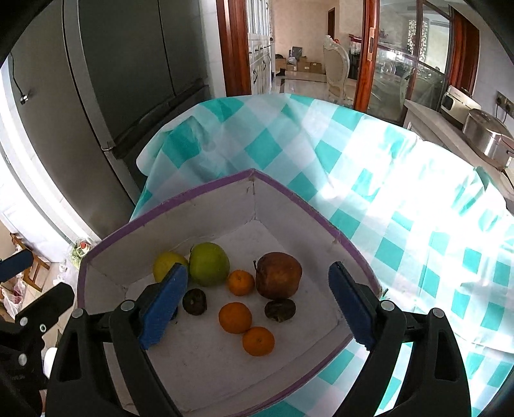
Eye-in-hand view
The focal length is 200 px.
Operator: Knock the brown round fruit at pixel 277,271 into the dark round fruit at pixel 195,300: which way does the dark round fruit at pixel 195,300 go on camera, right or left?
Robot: Left.
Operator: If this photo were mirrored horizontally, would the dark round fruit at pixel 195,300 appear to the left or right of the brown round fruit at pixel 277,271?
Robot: Right.
